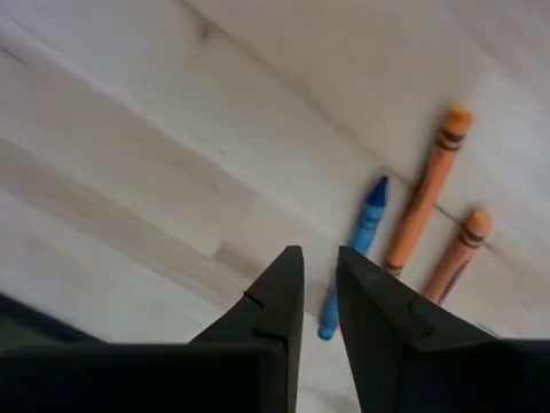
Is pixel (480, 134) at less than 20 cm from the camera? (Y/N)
Y
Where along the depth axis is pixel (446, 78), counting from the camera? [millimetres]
122 mm
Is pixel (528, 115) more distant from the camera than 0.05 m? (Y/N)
Y
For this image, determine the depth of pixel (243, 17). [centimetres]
12.0 cm
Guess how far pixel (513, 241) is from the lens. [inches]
5.9 in
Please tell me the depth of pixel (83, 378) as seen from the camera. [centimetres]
3.4 cm
